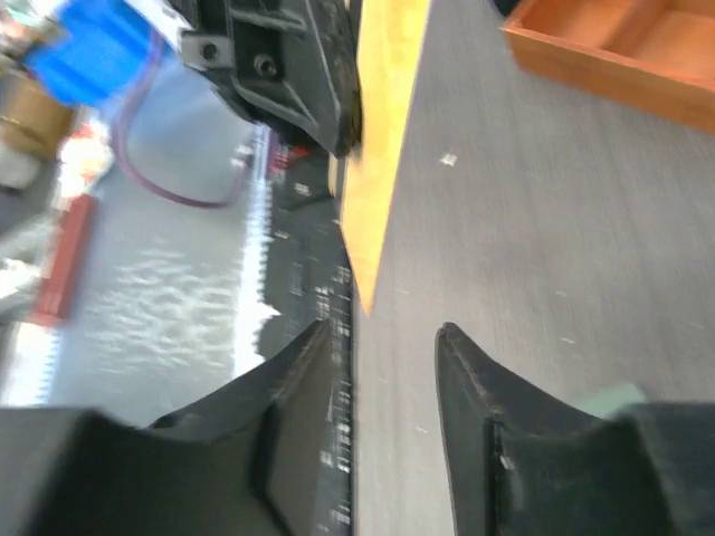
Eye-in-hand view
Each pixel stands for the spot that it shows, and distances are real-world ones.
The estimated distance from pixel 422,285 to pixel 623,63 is 219 mm.
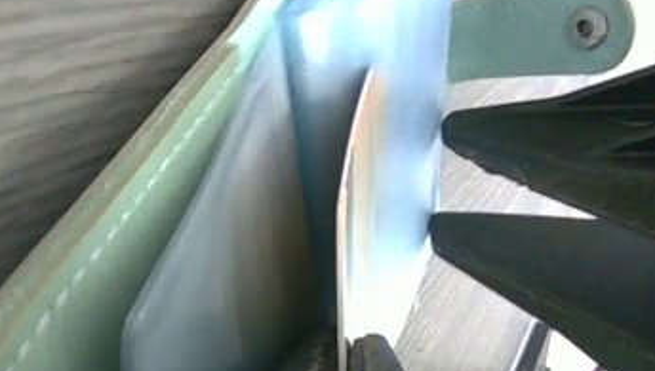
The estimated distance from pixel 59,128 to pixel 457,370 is 256 mm.
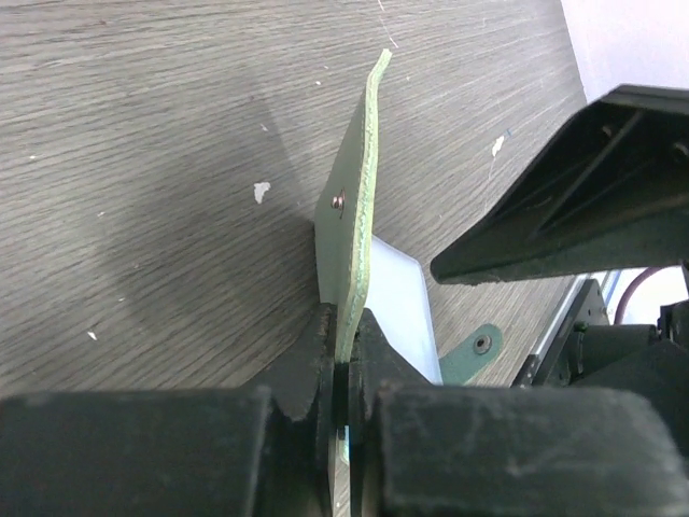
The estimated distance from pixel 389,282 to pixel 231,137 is 89 mm.
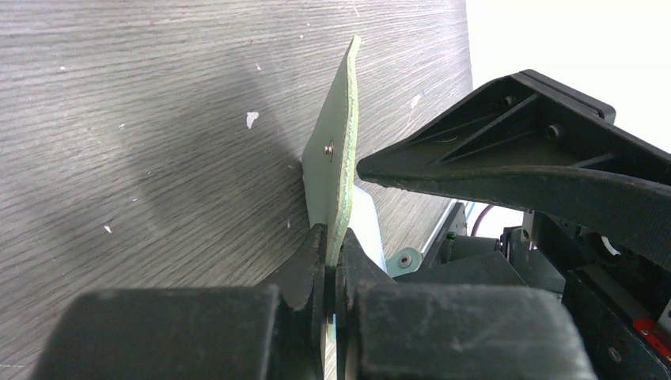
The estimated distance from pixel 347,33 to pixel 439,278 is 180 mm.
